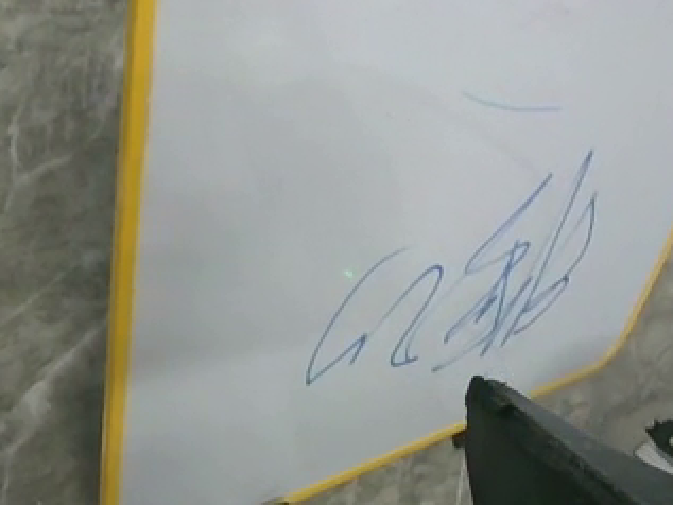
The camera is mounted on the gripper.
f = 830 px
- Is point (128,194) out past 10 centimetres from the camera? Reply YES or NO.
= YES
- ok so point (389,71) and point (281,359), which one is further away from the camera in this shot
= point (281,359)
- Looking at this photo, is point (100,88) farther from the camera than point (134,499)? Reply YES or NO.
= YES
